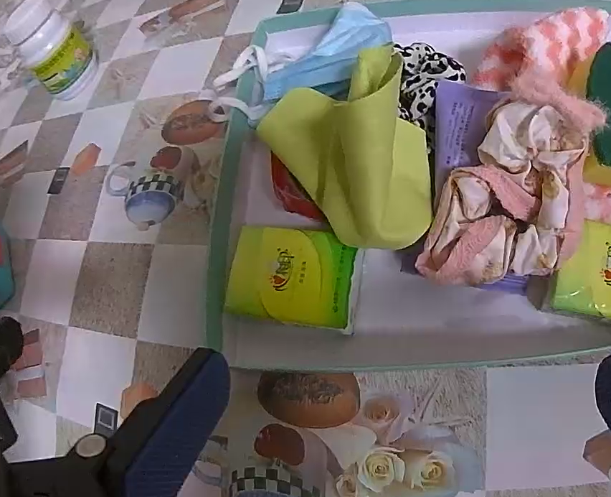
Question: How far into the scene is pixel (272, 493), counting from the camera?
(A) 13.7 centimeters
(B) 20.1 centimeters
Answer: B

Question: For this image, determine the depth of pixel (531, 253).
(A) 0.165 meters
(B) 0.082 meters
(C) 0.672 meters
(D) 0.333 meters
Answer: A

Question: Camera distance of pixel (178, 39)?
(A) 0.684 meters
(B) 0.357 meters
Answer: B

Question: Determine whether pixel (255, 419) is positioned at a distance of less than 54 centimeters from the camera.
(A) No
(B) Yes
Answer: B

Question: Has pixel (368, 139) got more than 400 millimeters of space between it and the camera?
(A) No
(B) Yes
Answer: A

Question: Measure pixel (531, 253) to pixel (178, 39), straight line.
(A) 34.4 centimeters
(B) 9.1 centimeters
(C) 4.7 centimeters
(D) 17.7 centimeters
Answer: A

